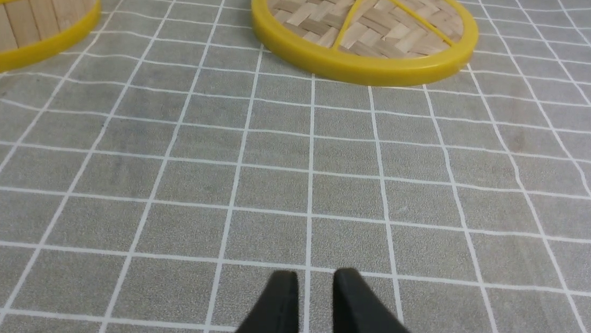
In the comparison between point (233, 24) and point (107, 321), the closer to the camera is point (107, 321).
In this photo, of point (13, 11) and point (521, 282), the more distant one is point (13, 11).
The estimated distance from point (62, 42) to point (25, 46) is 0.032 m.
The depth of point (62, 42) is 0.417 m.
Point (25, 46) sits 0.392 m from the camera.
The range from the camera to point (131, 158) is 0.325 m.
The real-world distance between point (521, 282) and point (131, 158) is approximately 0.253 m.
